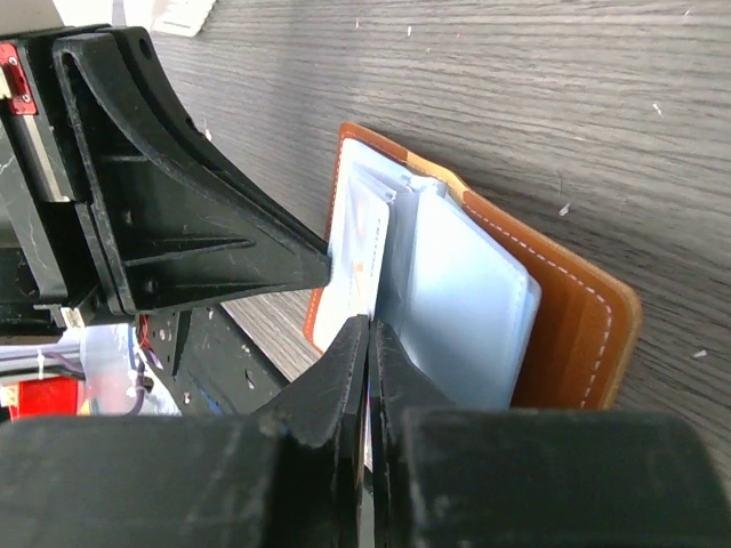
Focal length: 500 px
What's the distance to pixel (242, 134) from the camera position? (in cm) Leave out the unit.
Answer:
29.6
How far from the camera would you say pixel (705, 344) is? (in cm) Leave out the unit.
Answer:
11.0
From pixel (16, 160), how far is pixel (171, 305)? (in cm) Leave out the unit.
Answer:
7.2
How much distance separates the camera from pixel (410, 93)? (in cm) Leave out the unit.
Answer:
18.4
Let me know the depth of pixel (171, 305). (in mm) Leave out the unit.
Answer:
198
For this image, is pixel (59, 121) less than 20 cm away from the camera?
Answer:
yes
